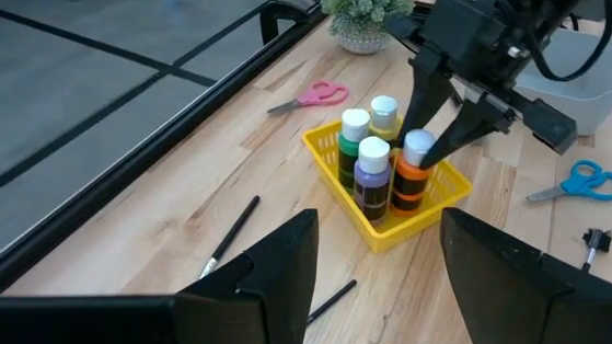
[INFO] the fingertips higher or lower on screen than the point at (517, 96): lower
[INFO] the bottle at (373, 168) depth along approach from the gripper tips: 19.2 centimetres
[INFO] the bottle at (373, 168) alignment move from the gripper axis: 0.8 centimetres right / 5.3 centimetres down
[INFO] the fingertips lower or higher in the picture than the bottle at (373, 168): lower
